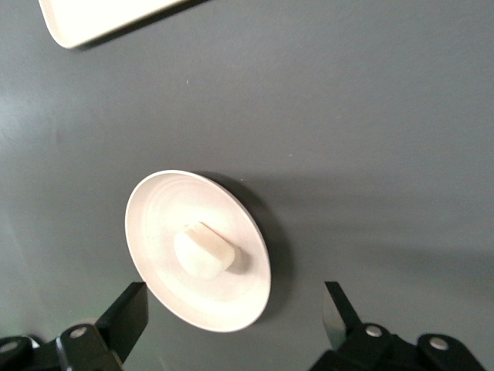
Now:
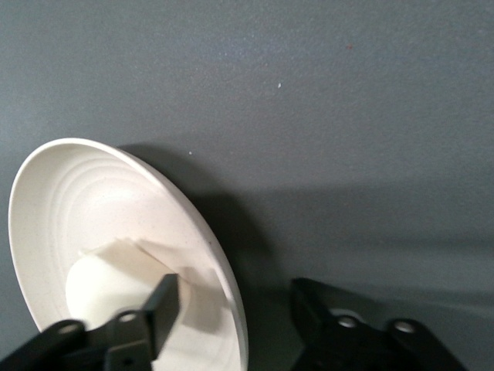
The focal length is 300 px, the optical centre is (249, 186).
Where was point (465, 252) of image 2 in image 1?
[366, 233]
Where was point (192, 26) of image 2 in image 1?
[245, 118]
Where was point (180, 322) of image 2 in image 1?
[229, 267]
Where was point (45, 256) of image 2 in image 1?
[142, 230]
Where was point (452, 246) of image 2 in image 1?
[361, 231]
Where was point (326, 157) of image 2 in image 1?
[309, 188]
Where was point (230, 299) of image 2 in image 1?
[261, 253]
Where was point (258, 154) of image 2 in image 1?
[277, 184]
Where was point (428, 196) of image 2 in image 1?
[352, 209]
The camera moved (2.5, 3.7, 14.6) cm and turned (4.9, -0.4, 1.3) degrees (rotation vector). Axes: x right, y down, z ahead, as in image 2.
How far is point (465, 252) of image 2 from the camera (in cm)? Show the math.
Same point in image 1: (366, 233)
Lens distortion: small
With the camera's turn undone = (366, 233) rotated by (-4.9, 0.4, -1.3) degrees = (372, 257)
Parallax in x = 372 - 465 = -93 px
Pixels from centre = 372 - 249 = 123 px
Depth = (focal length * move right - pixels from centre * move ahead) / parallax = (300 * 2.5 - 123 * 14.6) / (-93) = (750 - 1795.8) / (-93) = -1045.8 / (-93) = 11.2 cm
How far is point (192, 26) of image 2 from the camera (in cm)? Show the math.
Same point in image 1: (245, 118)
Lens distortion: small
With the camera's turn undone = (245, 118) rotated by (-4.9, 0.4, -1.3) degrees = (246, 145)
Parallax in y = 145 - 26 = 119 px
Pixels from centre = 145 - 186 = -41 px
Depth = (focal length * move down - pixels from centre * move ahead) / parallax = (300 * 3.7 - (-41) * 14.6) / 119 = (1110 - (-598.6)) / 119 = 1708.6 / 119 = 14.4 cm
